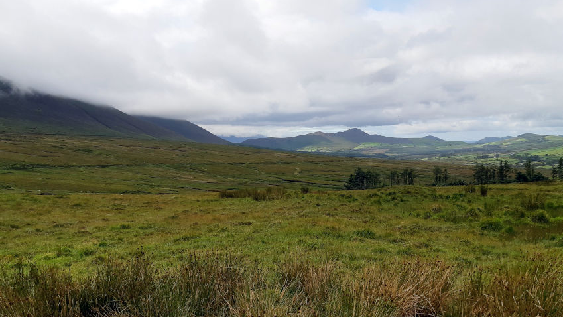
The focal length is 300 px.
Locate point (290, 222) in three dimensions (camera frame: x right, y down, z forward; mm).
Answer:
(484, 3371, 15981)

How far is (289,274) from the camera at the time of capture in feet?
18.8

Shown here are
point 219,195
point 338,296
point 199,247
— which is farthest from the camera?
point 219,195

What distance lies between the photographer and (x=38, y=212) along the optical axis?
23736 millimetres

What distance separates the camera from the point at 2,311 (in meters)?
3.85

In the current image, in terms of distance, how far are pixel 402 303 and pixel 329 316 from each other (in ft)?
3.37

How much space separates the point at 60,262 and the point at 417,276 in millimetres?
11446

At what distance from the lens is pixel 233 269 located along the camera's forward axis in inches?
212

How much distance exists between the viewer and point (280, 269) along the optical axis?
6.37 metres

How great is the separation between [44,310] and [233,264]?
2820 mm

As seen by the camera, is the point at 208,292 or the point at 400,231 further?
the point at 400,231

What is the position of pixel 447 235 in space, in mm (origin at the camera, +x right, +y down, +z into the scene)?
(7204, 3320, 12916)

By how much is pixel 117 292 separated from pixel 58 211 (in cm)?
2525

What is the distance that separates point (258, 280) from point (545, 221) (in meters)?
15.8

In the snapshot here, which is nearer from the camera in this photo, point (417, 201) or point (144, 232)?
point (144, 232)

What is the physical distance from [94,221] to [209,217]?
311 inches

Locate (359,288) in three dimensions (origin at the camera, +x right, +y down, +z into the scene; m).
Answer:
(1.11, 1.83, 4.26)

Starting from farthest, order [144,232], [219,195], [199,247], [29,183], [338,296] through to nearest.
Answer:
[29,183], [219,195], [144,232], [199,247], [338,296]

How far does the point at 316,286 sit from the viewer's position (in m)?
4.72

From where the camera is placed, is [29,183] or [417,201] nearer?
[417,201]

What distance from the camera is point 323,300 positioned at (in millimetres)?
4528

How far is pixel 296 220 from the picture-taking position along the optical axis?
16.5 m

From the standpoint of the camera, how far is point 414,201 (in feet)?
74.9
